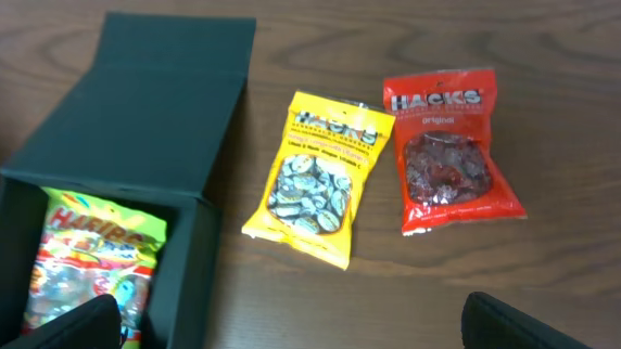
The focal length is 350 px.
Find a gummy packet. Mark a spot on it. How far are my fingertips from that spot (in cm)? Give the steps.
Where the fingertips would meet: at (284, 322), depth ≈ 9.5 cm
Gummy packet: at (104, 238), depth ≈ 35.8 cm
Ahead = object depth - fingertip depth = 35.8 - 9.5 = 26.3 cm
Right of the fingertips ≈ -18.4 cm
Down from the fingertips ≈ 1.2 cm
Total distance = √(ahead² + right² + down²) = √(26.3² + (-18.4)² + 1.2²) = 32.1 cm
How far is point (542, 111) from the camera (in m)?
0.378
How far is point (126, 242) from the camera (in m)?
0.361
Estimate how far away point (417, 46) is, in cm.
40.7
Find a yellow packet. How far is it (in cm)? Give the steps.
Pixel: (336, 136)
Opposite edges: (295, 247), (346, 103)
Size in pixels = √((346 - 295)² + (247 - 103)²) = 153 px
Physical size ≈ 16.6 cm
Depth = focal length · physical size / size in pixels = 350 · 16.6 / 153 = 38.0 cm
